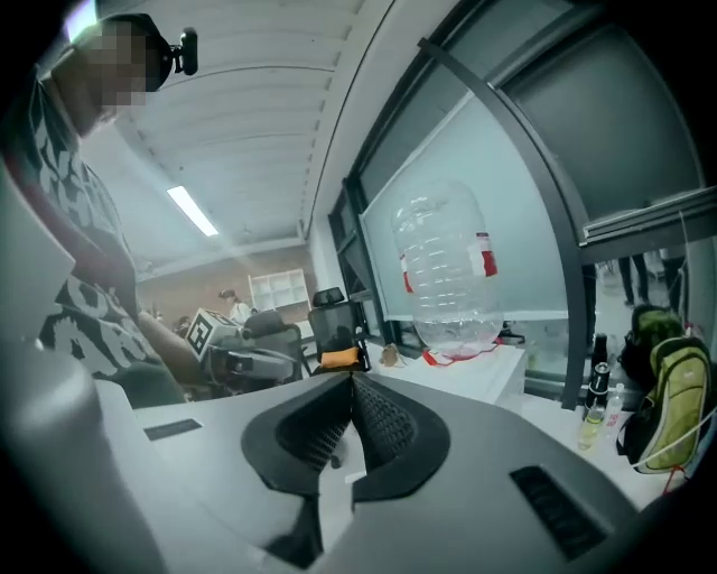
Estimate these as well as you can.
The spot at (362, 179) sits 187 cm from the camera.
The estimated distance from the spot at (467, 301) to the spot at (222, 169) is 253 cm.
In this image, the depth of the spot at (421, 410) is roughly 6 cm.
